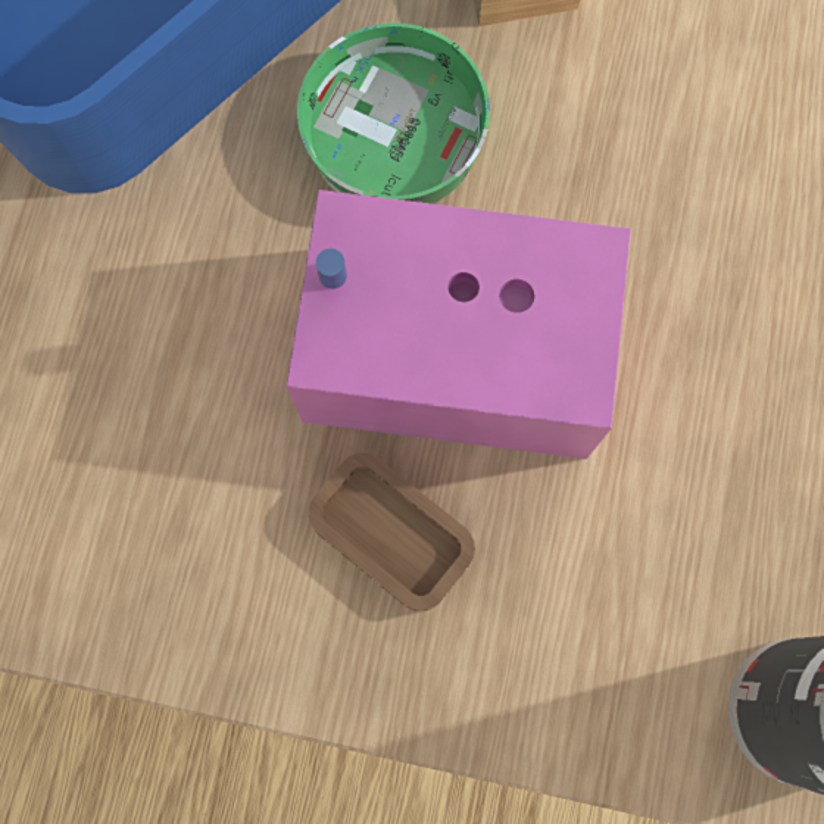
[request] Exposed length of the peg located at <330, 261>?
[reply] 1.7 centimeters
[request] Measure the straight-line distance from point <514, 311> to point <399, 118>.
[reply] 14.8 centimeters
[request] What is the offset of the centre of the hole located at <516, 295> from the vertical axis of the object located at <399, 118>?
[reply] 12.8 centimeters
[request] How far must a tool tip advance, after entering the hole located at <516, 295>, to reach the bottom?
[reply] 0.9 centimeters
